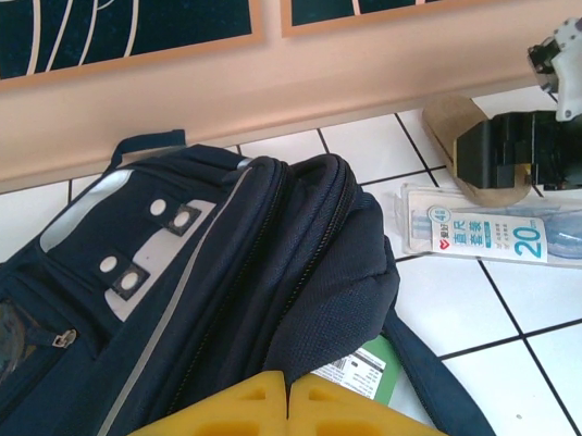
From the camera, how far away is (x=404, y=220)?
1.477 feet

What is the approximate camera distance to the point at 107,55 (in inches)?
17.17

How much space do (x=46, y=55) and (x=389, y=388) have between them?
0.44m

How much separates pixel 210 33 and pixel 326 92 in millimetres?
163

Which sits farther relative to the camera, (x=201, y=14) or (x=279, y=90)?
(x=279, y=90)

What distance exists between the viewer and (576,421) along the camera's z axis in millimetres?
333

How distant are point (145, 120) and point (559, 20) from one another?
1.705ft

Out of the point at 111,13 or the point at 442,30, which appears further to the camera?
the point at 442,30

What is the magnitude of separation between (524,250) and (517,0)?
296mm

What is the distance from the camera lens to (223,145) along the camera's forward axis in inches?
20.88

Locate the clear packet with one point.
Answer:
(502, 229)

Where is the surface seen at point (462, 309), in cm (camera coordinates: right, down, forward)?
(15.7, 8.3, 39.1)

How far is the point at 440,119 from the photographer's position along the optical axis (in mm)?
509

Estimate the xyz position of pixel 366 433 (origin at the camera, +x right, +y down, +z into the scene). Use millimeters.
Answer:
(13, 36, 70)

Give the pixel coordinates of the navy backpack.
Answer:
(208,278)

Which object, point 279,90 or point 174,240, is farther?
point 279,90

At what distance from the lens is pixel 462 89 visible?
0.57 metres

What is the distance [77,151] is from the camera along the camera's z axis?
0.51 m

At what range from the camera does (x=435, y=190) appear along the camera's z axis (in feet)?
1.54
